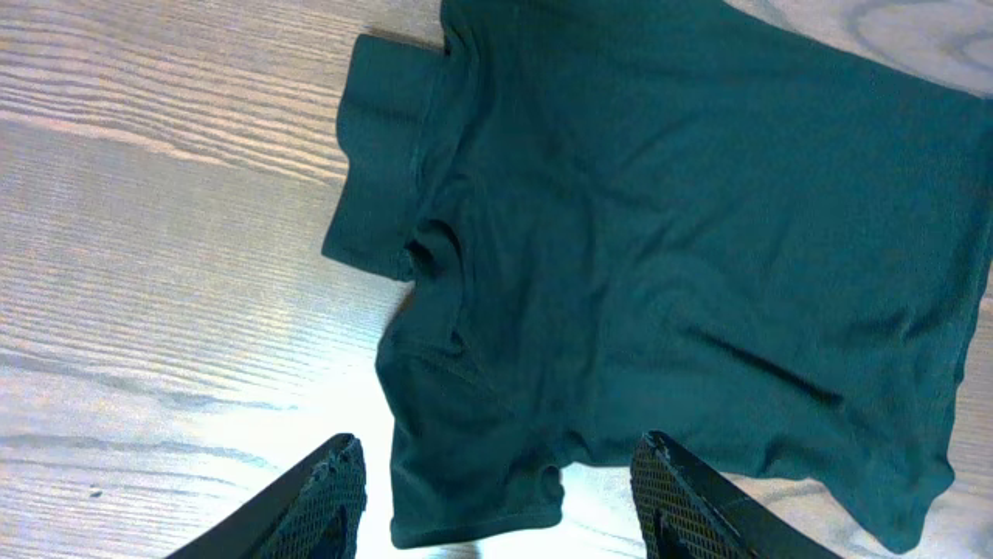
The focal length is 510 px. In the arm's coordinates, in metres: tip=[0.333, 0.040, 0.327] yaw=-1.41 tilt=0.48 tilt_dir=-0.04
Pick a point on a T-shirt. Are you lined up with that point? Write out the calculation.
T-shirt: pixel (671, 196)
Spot straight below the gripper: (455, 326)
Gap right in the image ~ 0.189 m
Gap up in the image ~ 0.116 m
Image right, in the arm's axes = (cos(yaw), sin(yaw)) = (cos(-1.41), sin(-1.41)) = (0.160, -0.987)
Image up, in the arm's axes = (-sin(yaw), cos(yaw)) = (0.987, 0.160)
Move = gap right * image right + gap up * image up = 0.189 * (0.160, -0.987) + 0.116 * (0.987, 0.160) = (0.145, -0.168) m
Goal = tip + move = (0.333, 0.040) + (0.145, -0.168) = (0.478, -0.128) m
Length of the move = sqrt(0.145**2 + (-0.168)**2) = 0.222 m
Lined up (within 0.02 m)? 0.222 >= 0.02, so no
